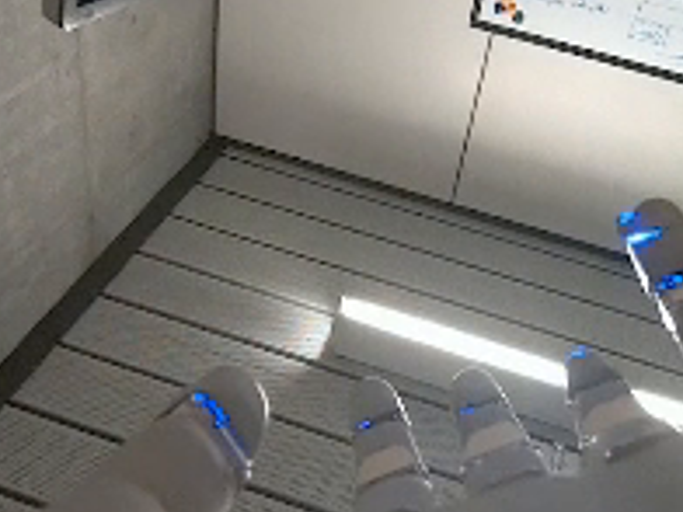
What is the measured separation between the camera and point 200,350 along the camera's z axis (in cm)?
198.2

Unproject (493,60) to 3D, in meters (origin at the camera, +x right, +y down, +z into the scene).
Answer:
(0.462, -0.539, 2.343)

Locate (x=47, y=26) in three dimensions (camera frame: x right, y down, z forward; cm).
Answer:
(-62.1, -44.4, 167.4)

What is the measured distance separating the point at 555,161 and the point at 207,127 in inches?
46.98

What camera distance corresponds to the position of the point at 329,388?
1922 mm

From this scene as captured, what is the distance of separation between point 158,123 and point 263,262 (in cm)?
49.7

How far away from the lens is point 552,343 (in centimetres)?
215.3

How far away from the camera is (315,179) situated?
2649 mm

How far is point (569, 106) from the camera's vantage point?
2334 millimetres

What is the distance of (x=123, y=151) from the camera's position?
2.18m

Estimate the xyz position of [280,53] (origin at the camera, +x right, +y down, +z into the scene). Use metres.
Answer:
(-0.196, -0.604, 2.562)

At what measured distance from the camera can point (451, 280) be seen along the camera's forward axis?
2320 millimetres

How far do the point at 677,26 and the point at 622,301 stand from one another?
0.78m

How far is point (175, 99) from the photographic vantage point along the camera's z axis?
2.43 m

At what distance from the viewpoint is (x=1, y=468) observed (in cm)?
162.7
